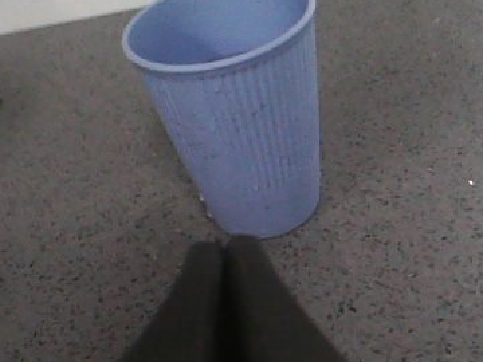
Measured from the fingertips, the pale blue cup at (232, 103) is 0.138 m away.
